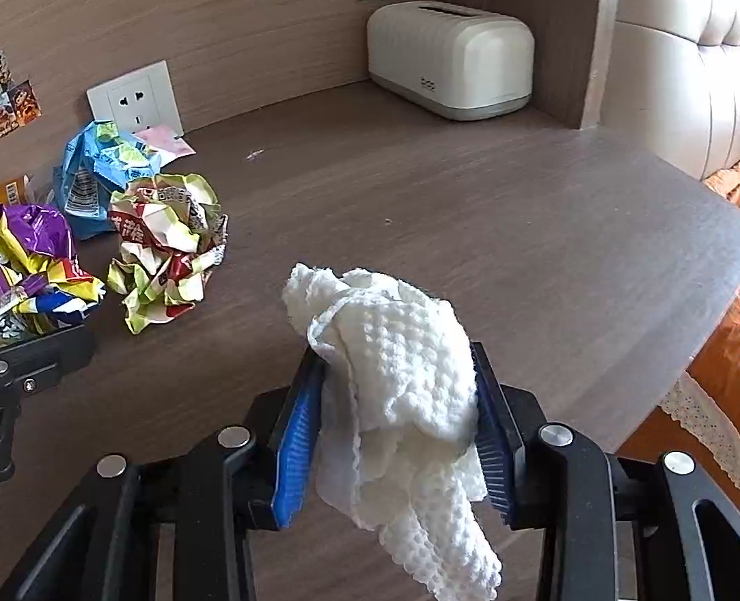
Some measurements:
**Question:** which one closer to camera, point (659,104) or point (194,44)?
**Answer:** Comparing how far point (659,104) and point (194,44) are from the camera, the nearer is point (194,44).

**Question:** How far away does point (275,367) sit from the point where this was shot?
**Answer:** The distance between the camera and point (275,367) comes out to 188 mm.

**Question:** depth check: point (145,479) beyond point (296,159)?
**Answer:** no

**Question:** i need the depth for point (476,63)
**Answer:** Measured from the camera, point (476,63) is 302 mm away.

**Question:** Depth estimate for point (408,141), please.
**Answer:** Looking through the camera, point (408,141) is about 328 mm away.

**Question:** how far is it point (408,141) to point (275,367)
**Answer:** A string stretched from point (408,141) to point (275,367) would measure 227 mm.

